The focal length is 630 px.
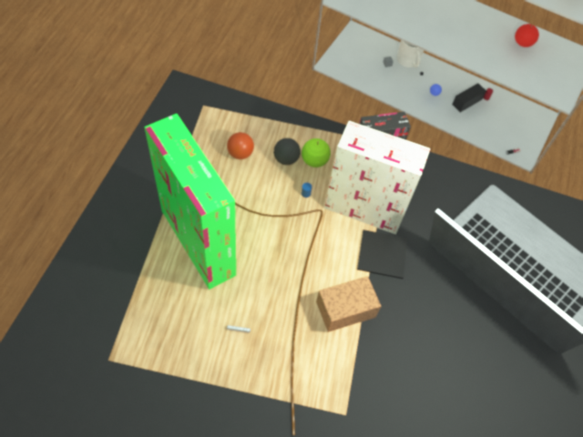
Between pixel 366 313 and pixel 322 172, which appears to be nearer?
pixel 366 313

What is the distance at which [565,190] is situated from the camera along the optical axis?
2135 millimetres

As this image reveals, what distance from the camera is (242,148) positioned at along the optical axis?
4.229ft

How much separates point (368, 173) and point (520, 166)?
4.006ft

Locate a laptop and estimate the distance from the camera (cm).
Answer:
(523, 255), 124.5 cm

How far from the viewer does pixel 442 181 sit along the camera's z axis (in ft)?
4.39

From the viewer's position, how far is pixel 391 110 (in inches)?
89.17

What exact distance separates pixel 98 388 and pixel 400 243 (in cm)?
61.6

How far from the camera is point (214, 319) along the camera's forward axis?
3.767ft

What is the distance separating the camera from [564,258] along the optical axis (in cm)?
124.9

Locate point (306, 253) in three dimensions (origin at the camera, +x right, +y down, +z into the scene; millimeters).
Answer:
(29, 68, 1229)

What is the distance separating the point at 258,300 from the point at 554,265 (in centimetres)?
58.2

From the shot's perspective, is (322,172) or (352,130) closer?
(352,130)

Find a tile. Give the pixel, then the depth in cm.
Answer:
(383, 254), 123.3 cm

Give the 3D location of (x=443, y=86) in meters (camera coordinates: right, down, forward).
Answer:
(0.557, -0.484, 2.331)

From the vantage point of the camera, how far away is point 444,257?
1236 millimetres

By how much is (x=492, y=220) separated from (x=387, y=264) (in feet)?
0.80

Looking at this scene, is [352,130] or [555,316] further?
[352,130]

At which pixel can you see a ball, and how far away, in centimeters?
(240, 146), 128.7 centimeters

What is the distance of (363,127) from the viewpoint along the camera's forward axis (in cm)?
113.0
